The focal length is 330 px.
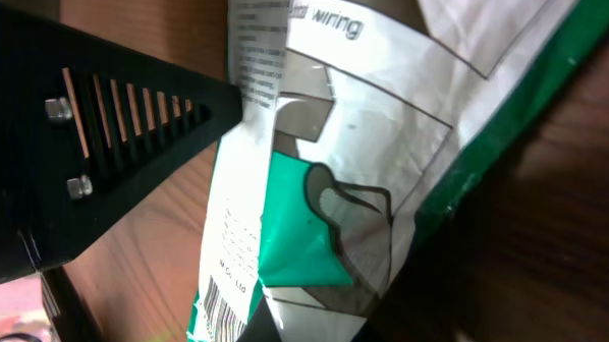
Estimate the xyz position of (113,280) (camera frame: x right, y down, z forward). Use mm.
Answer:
(-164, 94, 279)

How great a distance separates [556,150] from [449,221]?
0.093 ft

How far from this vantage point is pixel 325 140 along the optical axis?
0.069 meters

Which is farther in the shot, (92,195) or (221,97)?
(221,97)

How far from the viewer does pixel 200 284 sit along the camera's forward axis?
0.556ft

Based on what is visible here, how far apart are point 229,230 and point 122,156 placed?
5.7 cm

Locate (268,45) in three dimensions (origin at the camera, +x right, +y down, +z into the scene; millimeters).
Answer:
(-13, -46, 121)

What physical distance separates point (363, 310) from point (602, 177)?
5.4 centimetres

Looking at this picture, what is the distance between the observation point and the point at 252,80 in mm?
128

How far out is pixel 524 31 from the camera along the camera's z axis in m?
0.062

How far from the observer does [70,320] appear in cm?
34.8

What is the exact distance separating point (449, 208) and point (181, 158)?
0.281ft

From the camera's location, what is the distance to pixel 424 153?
0.228 ft

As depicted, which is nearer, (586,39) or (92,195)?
(586,39)

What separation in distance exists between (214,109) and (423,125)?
78mm

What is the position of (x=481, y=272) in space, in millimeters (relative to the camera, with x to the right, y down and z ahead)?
(44, 25, 82)

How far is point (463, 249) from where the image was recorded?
8.4 centimetres

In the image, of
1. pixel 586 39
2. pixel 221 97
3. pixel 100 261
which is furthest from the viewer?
pixel 100 261

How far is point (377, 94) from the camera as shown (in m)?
0.067

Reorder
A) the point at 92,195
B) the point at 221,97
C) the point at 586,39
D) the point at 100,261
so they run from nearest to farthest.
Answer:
the point at 586,39
the point at 92,195
the point at 221,97
the point at 100,261

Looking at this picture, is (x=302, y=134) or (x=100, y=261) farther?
(x=100, y=261)

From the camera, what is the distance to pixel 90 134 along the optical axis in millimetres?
93

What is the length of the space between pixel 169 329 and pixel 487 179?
21.0cm
